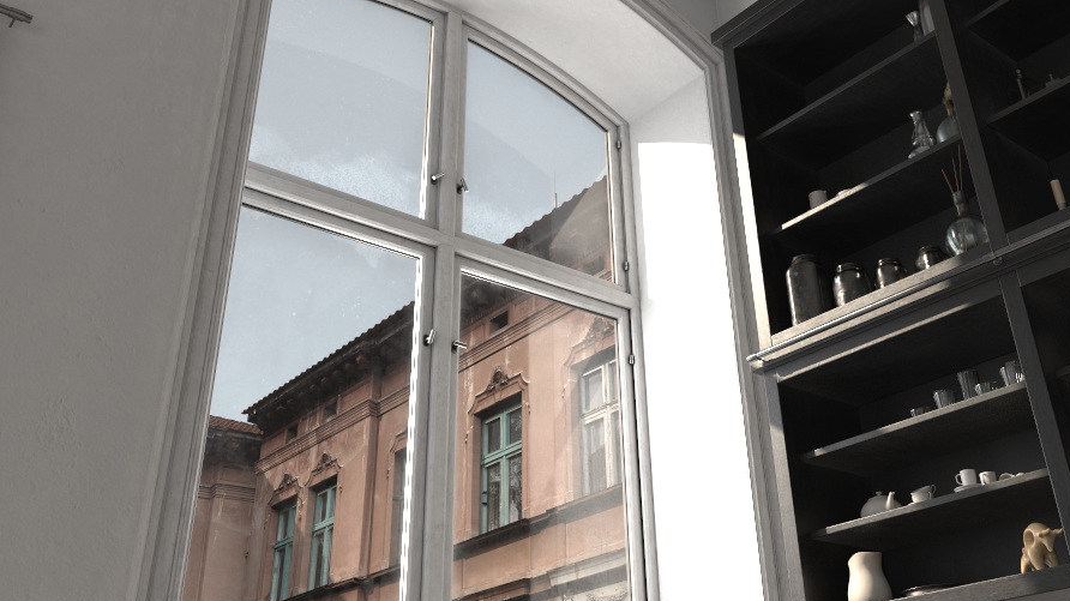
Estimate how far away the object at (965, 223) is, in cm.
293.2
